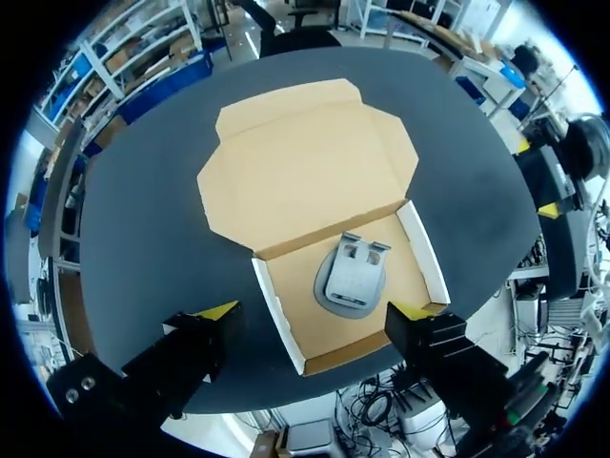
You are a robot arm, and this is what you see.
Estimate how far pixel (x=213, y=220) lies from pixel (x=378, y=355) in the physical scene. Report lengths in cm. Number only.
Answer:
26.4
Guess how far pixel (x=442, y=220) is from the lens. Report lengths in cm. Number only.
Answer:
26.6
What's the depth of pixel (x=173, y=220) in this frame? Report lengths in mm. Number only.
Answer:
262
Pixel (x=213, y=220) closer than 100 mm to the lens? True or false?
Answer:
False
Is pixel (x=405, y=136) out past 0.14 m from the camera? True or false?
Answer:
True
